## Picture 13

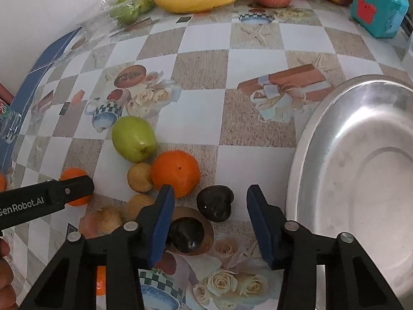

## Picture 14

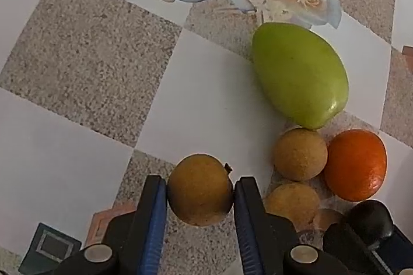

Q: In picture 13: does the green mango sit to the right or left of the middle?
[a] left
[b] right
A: [a]
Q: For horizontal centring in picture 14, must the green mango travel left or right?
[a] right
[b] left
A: [b]
